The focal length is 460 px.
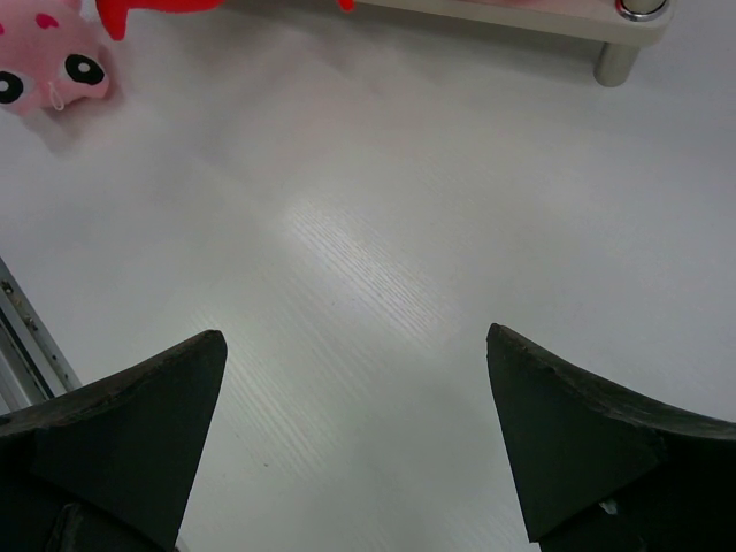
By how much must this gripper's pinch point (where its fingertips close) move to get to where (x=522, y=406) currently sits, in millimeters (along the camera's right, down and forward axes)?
(43, 13, -35)

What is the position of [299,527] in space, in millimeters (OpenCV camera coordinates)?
(-47, 164, 298)

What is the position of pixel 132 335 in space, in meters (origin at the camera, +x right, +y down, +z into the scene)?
(-0.192, 0.045, 0.365)

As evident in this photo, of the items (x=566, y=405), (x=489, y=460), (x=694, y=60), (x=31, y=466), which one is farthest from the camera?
(x=694, y=60)

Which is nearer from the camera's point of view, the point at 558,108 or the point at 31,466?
the point at 31,466

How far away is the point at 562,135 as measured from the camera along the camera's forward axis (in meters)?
0.34

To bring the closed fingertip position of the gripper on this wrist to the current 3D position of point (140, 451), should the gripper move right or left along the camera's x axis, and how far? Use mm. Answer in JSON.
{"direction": "left", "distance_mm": 43}

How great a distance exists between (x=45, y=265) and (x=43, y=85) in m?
0.16

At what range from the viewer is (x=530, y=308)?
0.31 meters

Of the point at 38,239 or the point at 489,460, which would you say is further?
the point at 38,239

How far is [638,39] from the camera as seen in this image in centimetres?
28.5

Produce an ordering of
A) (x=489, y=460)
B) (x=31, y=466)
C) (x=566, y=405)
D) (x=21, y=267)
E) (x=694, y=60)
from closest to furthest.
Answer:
(x=31, y=466)
(x=566, y=405)
(x=489, y=460)
(x=694, y=60)
(x=21, y=267)

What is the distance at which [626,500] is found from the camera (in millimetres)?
68

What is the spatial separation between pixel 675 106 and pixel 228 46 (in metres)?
0.39

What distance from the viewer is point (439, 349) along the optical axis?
312 mm

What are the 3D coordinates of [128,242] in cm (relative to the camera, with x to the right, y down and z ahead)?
(-21.1, -3.2, 39.3)

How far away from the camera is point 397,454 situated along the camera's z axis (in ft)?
0.98

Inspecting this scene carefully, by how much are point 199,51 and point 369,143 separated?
0.700 ft

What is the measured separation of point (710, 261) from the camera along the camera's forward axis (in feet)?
0.95

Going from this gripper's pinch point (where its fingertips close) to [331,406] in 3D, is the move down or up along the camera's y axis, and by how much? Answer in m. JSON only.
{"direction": "down", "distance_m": 0.069}

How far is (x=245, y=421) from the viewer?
0.33 meters

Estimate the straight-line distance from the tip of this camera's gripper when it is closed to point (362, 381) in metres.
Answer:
0.17

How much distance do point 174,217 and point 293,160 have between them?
11.5cm

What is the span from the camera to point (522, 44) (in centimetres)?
36.5

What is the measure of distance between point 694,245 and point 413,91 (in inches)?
9.26

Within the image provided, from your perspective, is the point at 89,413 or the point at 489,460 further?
the point at 489,460

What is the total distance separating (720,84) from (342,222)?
0.954 ft
